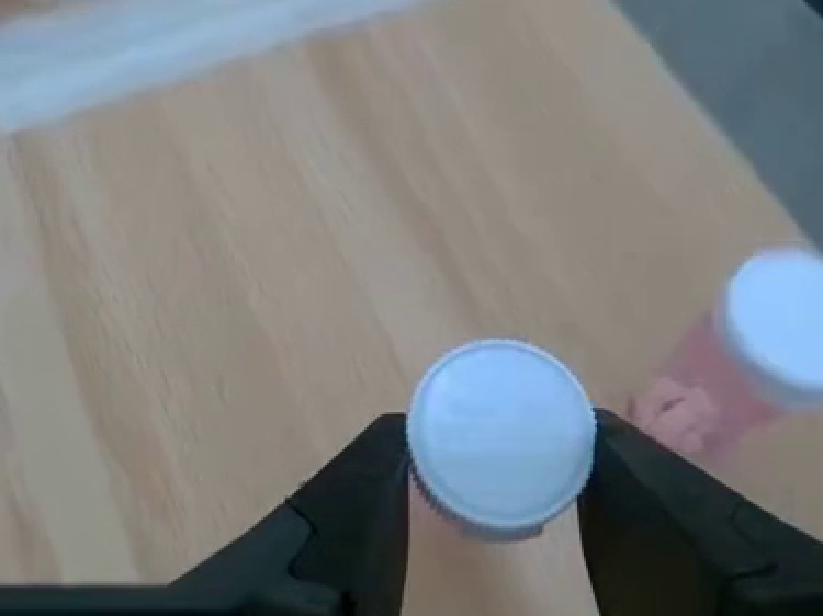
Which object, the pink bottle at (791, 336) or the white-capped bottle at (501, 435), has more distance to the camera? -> the pink bottle
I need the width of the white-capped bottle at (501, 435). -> 0.026 metres
